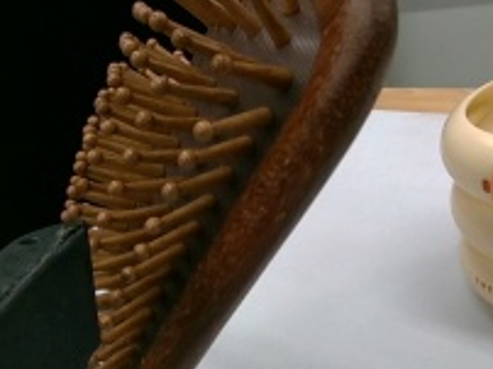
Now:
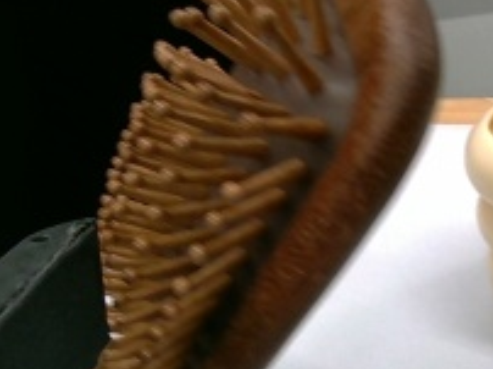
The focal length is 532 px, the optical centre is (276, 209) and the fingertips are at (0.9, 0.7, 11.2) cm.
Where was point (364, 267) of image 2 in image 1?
[336, 251]
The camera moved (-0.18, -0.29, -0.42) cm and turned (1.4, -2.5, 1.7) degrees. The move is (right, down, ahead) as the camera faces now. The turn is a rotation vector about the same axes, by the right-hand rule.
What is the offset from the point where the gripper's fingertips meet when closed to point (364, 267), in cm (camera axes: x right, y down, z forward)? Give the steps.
Same point in image 1: (336, 251)
Lens distortion: small
With the camera's turn undone = (336, 251) rotated by (-1.4, 2.5, -1.7) degrees = (361, 262)
Disparity in y = 262 − 267 = -5 px, too small to triangulate
Depth by eye ≈ 35.6 cm
Right of the camera = (x − centre x) × depth ÷ focal length = (364 − 276) × 35.6 ÷ 532 = 5.9 cm
Down from the camera = (y − centre y) × depth ÷ focal length = (267 − 209) × 35.6 ÷ 532 = 3.9 cm
Offset = (right, down, depth) − fingertips = (5.9, 3.9, 35.6) − (0.9, 0.7, 11.2) = (5.0, 3.2, 24.4) cm
Is that point where the fingertips would close? no
